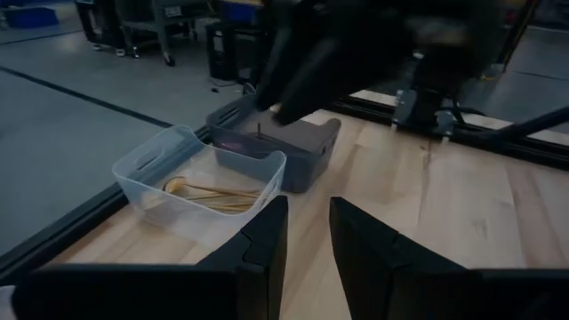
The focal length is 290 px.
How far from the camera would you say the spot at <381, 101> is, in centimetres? 73.5 centimetres.
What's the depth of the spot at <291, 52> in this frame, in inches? 7.7 inches.
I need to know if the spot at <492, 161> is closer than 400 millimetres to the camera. No.
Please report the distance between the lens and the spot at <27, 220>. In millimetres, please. 1415 millimetres.
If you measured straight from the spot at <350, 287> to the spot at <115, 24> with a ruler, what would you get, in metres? 4.318 metres.
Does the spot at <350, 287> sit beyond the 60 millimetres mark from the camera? Yes.
